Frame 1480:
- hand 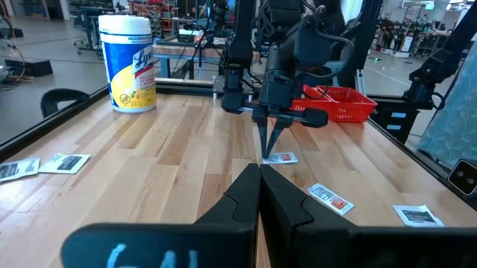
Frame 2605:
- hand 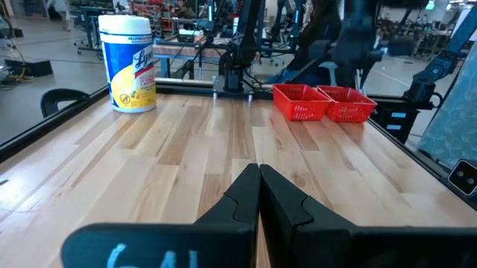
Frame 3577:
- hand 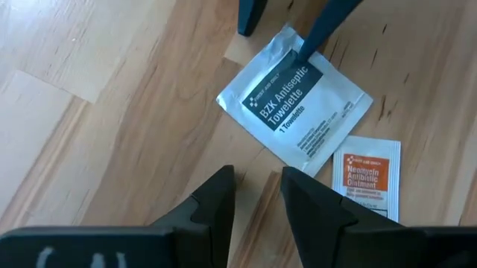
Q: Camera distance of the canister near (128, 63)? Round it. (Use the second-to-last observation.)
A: 53 cm
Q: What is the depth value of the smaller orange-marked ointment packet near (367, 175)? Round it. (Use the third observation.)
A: 11 cm
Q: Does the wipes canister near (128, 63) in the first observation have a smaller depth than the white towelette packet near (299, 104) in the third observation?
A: no
